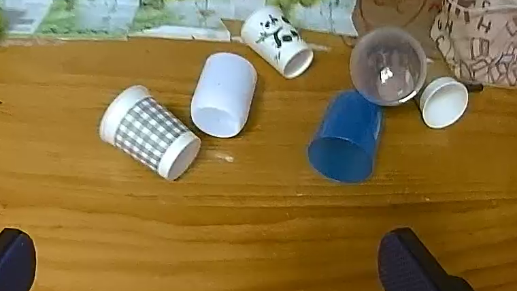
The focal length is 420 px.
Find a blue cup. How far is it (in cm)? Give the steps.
Location: (343, 144)
Edge pixels: (319, 123), (376, 151)
Apparent span = √((376 − 319)² + (151 − 123)²) = 64 px
True span ≈ 6.7 cm
Distance from the camera = focal length × true span ÷ apparent span = 420 × 6.7 ÷ 64 = 44.0 cm
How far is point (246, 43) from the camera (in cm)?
57.5
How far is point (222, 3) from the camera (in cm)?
67.6
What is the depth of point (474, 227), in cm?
38.7
